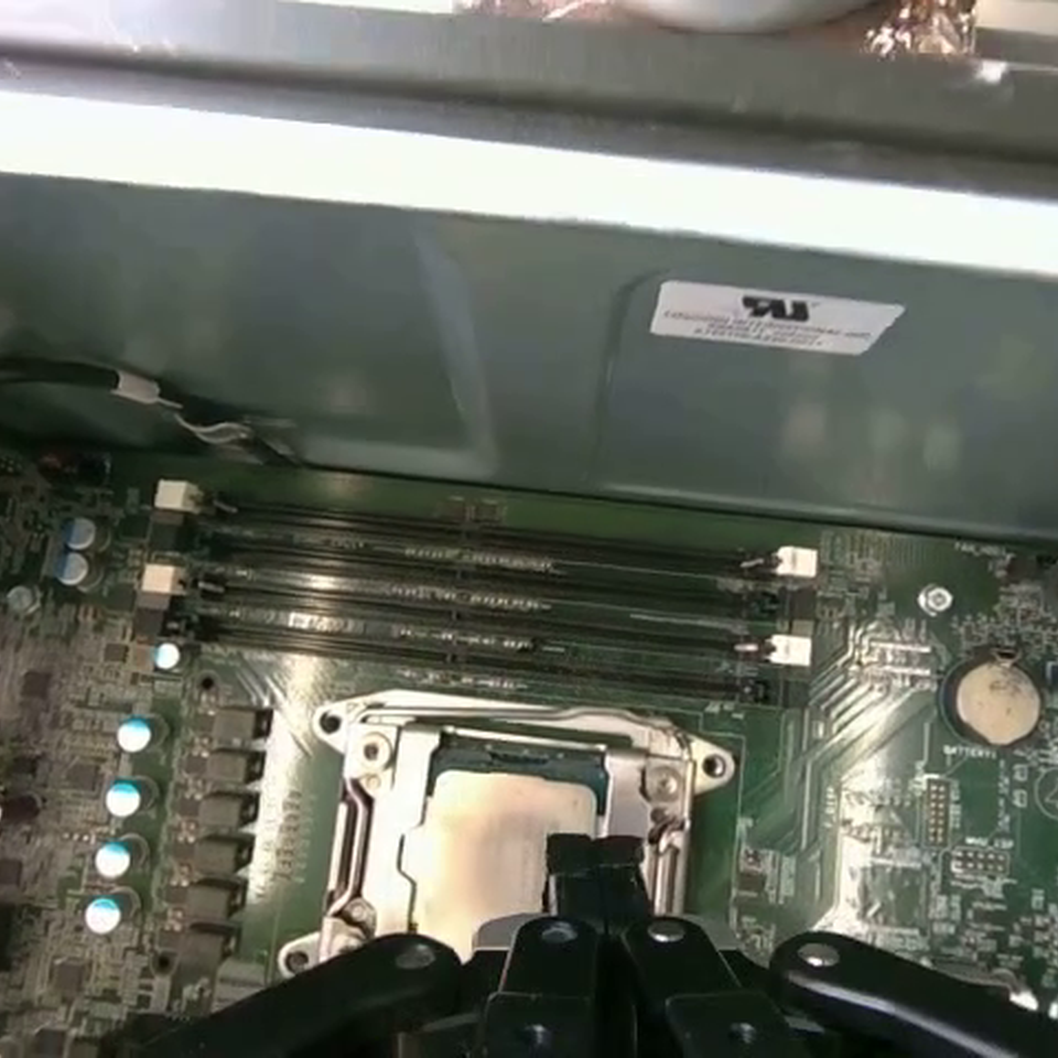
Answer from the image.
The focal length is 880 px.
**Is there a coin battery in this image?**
yes

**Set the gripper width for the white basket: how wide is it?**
There isn't a white basket in this view.

